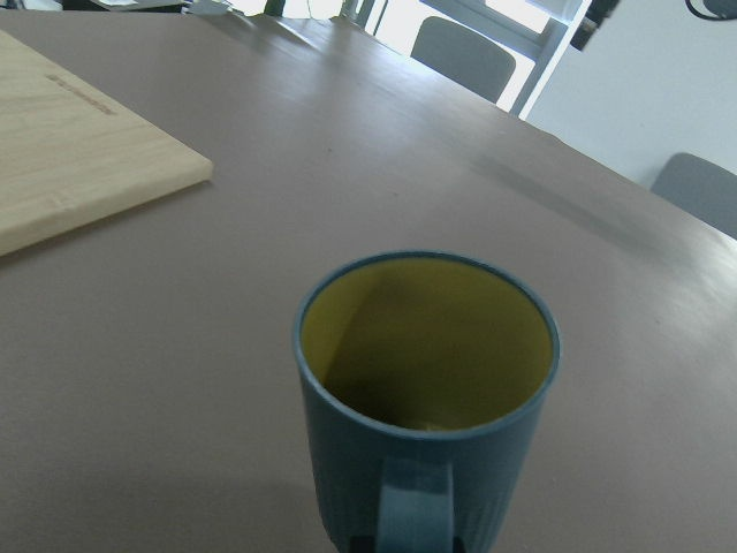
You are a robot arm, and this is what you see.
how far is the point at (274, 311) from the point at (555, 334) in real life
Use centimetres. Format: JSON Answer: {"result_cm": 23.1}
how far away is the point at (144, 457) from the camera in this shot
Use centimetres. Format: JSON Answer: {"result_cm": 24.0}
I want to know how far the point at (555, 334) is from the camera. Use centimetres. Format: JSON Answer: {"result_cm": 15.7}
